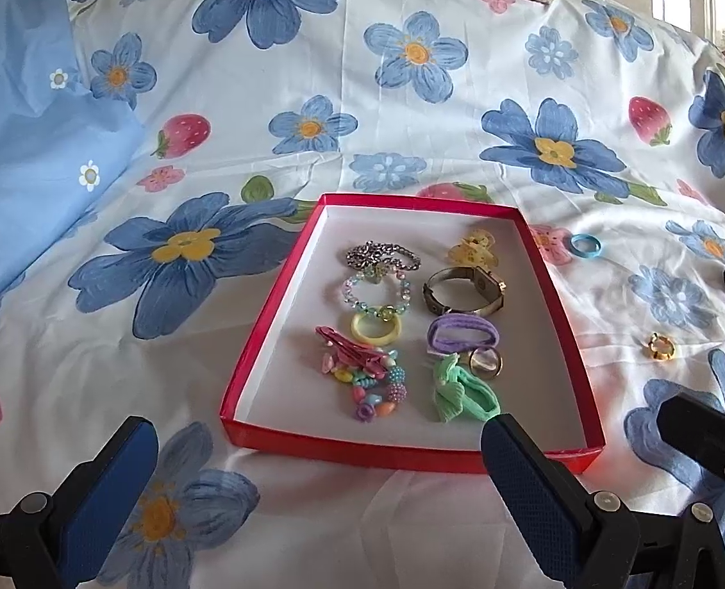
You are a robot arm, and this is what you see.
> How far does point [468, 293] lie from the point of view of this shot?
32.1 centimeters
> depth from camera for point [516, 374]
25.0 centimeters
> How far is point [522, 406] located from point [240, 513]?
17.9 centimeters
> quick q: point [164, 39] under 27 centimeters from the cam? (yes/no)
no
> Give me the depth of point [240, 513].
18.1 centimeters
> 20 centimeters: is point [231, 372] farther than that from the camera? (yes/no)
yes
